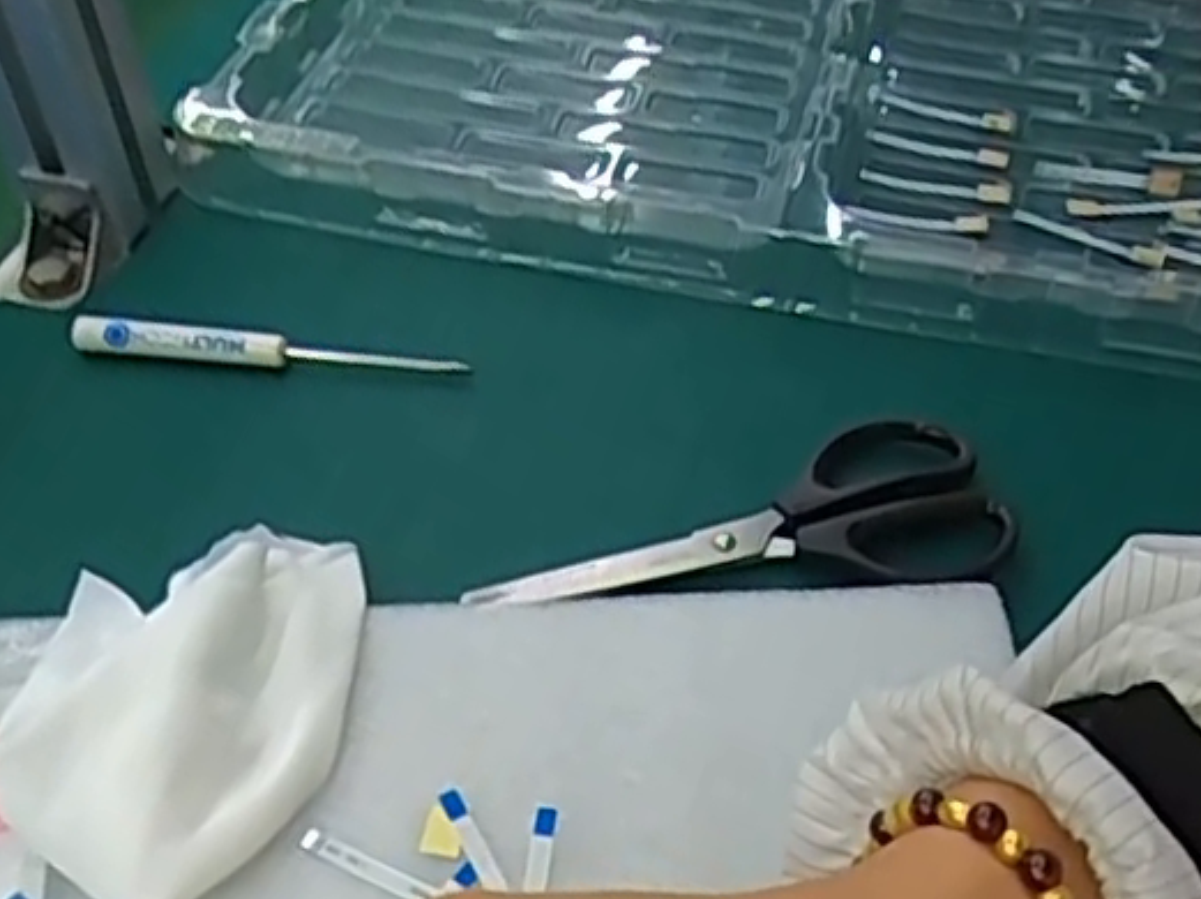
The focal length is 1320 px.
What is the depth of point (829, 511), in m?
0.402
